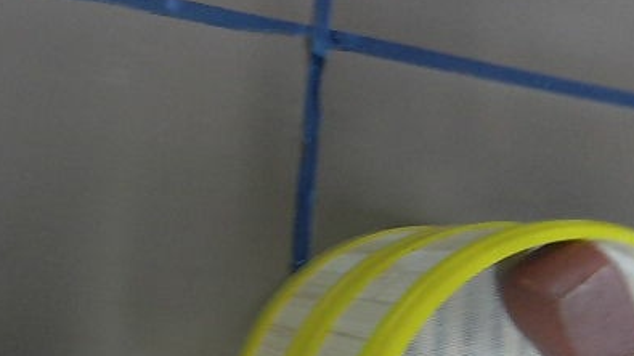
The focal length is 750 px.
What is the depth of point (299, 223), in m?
0.39
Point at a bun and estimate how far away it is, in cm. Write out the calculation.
Position in the image: (573, 313)
Edges: (532, 342), (620, 275)
Apparent size = sqrt((620 - 532)**2 + (342 - 275)**2) = 111 px
Physical size ~ 4.7 cm
Distance from the camera = focal length * physical size / apparent size = 750 * 4.7 / 111 = 31.8 cm
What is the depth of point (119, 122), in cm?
35.8
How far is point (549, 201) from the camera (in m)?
0.43
